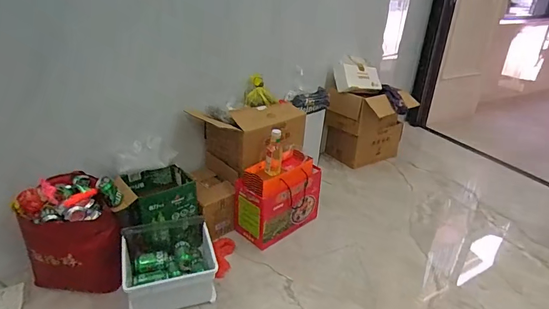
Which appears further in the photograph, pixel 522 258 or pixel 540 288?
pixel 522 258

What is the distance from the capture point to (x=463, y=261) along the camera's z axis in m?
1.59

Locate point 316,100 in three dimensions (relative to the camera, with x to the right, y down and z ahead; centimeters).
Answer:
(23.0, -29.4, 202.2)

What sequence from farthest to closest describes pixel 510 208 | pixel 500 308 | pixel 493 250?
1. pixel 510 208
2. pixel 493 250
3. pixel 500 308

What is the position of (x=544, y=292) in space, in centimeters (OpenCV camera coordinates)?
(108.6, 55.3, 148.5)

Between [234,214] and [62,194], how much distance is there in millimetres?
712

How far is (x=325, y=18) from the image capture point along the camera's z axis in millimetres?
2132

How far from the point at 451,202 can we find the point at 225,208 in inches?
49.93

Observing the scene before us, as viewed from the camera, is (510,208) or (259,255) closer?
(259,255)

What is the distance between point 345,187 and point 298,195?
2.355ft

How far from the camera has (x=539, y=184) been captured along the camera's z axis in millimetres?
2183

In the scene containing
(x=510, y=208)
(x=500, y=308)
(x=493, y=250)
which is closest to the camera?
(x=500, y=308)

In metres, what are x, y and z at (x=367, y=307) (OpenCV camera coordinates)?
(0.351, 0.578, 1.392)

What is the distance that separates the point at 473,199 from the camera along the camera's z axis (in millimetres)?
2078

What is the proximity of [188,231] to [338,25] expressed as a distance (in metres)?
1.48

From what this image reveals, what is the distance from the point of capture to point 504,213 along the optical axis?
1.97 m

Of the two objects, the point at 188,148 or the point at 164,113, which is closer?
the point at 164,113

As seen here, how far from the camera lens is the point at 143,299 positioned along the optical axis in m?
1.22

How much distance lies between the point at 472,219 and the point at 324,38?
129.2 centimetres

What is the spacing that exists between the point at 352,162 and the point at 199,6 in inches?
51.16

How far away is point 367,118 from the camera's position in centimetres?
219.5

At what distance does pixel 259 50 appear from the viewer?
1.97m

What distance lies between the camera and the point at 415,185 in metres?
2.16
